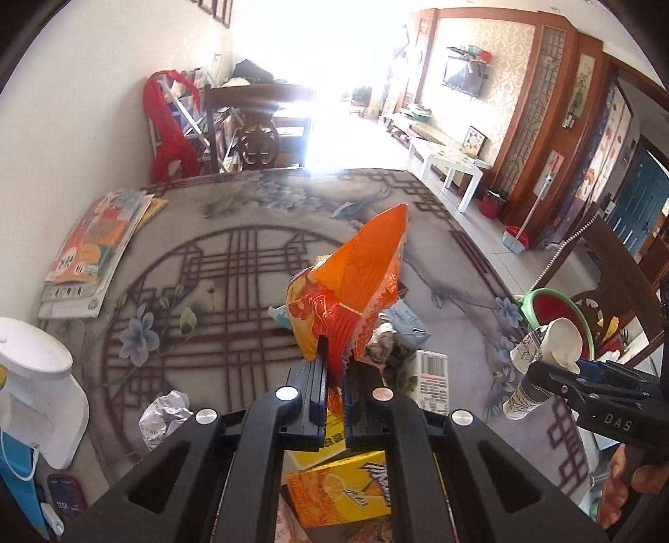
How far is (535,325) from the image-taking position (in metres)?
0.36

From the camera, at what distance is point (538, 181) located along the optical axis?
1651mm

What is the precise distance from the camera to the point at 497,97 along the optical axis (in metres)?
1.77

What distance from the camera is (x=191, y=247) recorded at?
1.246ft

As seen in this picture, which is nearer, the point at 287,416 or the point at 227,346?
the point at 287,416

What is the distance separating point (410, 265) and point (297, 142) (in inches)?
70.51

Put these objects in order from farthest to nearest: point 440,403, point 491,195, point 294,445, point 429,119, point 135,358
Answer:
1. point 429,119
2. point 491,195
3. point 135,358
4. point 440,403
5. point 294,445

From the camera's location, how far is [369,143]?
118.04 inches

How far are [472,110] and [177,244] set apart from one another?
3259 millimetres

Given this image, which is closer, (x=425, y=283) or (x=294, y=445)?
(x=294, y=445)

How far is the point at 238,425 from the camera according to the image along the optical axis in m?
0.07

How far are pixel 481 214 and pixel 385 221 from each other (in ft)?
8.36

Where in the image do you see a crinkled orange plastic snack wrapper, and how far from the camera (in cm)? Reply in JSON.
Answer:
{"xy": [356, 284], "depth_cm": 11.0}

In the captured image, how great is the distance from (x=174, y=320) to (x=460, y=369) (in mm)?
380

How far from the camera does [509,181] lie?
6.406ft

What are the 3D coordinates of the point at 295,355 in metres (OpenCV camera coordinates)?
(-0.045, 0.085, 0.286)

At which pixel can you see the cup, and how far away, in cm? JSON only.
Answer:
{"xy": [527, 350], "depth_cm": 17.7}

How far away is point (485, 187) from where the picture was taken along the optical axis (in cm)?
223.8

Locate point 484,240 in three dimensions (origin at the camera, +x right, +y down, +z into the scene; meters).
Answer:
(1.250, -0.342, 1.864)
